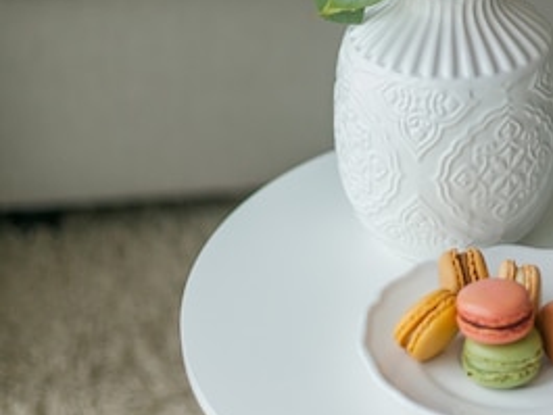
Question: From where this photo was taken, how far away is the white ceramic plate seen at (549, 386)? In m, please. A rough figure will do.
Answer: 1.4

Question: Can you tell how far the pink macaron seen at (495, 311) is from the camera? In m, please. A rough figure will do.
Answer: 1.4

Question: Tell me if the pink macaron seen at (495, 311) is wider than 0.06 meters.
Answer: no

